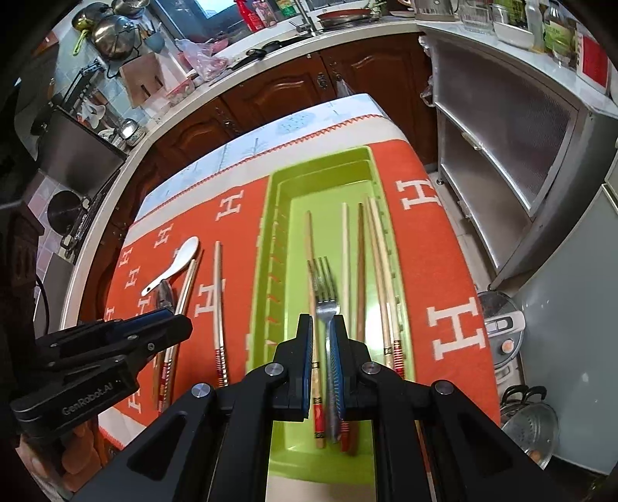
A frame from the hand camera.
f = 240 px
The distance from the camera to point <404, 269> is 0.207 m.
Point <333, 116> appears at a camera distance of 0.378 m.
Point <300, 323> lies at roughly 0.110 m from the camera.
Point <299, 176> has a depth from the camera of 0.268 m.
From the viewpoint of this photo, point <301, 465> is 0.151 m away.
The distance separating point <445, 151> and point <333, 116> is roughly 0.691 m.
